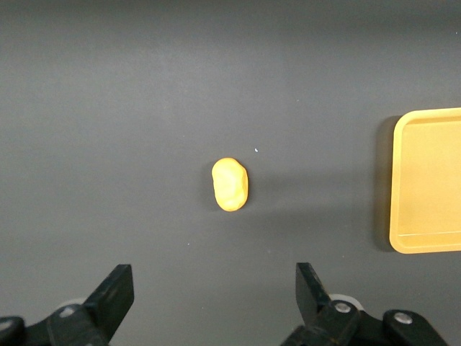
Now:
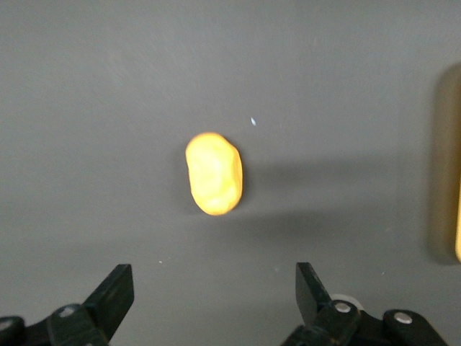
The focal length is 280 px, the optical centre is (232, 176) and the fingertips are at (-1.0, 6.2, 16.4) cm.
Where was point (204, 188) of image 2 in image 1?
[223, 193]
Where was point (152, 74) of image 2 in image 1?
[190, 117]
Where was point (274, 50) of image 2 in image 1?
[271, 105]
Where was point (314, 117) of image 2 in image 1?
[297, 148]
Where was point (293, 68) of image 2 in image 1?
[283, 116]
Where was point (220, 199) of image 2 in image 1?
[233, 200]
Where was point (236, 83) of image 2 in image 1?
[246, 125]
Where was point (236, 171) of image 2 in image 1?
[244, 183]
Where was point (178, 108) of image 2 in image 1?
[207, 140]
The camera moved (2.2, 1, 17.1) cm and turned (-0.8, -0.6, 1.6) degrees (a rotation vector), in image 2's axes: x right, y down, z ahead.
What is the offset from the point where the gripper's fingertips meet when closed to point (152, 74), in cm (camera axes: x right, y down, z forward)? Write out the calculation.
Match in image 1: (190, 117)
Lens distortion: small
Without the rotation = (190, 117) rotated by (0.8, 0.6, -1.6) degrees = (191, 114)
Disparity in y = 114 − 74 = 40 px
Pixels from centre = 114 − 176 = -62 px
Depth = (focal length × move down − pixels from centre × move ahead) / disparity = (280 × 1 − (-62) × 17.1) / 40 = (280 − (-1060.2)) / 40 = 1340.2 / 40 = 33.5 cm
Right of the camera = (x − centre x) × depth / focal length = (152 − 232) × 33.5 / 280 = -9.6 cm
Down from the camera = (y − centre y) × depth / focal length = (74 − 176) × 33.5 / 280 = -12.2 cm
From the fingertips = (right, down, depth) − fingertips = (-9.6, -12.2, 33.5) − (-1.0, 6.2, 16.4) = (-8.6, -18.4, 17.1) cm
Would the fingertips close on that exact spot? no
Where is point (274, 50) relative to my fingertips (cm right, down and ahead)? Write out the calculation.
Match in image 1: (271, 105)
Lens distortion: small
Without the rotation = (271, 105) rotated by (0.8, 0.6, -1.6) degrees = (272, 100)
Disparity in y = 100 − 50 = 50 px
Pixels from centre = 100 − 176 = -76 px
Depth = (focal length × move down − pixels from centre × move ahead) / disparity = (280 × 1 − (-76) × 17.1) / 50 = (280 − (-1299.6)) / 50 = 1579.6 / 50 = 31.6 cm
Right of the camera = (x − centre x) × depth / focal length = (274 − 232) × 31.6 / 280 = 4.7 cm
Down from the camera = (y − centre y) × depth / focal length = (50 − 176) × 31.6 / 280 = -14.2 cm
From the fingertips = (right, down, depth) − fingertips = (4.7, -14.2, 31.6) − (-1.0, 6.2, 16.4) = (5.7, -20.4, 15.2) cm
Would the fingertips close on that exact spot? no
